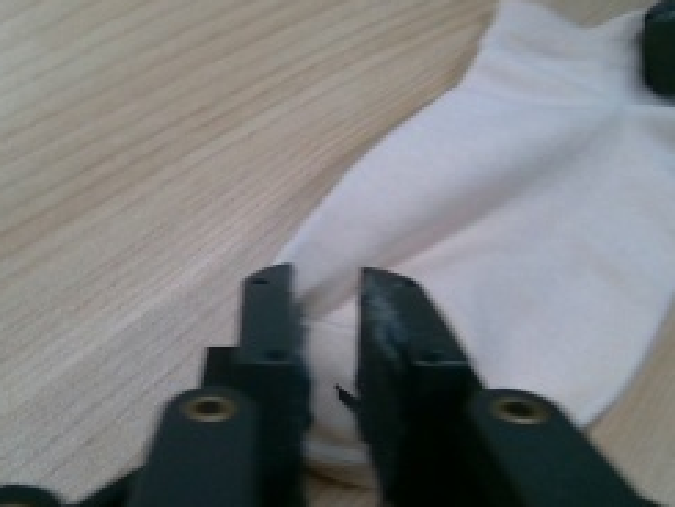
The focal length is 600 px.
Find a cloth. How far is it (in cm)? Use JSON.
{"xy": [544, 197], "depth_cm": 14.5}
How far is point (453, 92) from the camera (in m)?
0.16
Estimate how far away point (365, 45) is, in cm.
16.9
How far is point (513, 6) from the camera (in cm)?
18.7
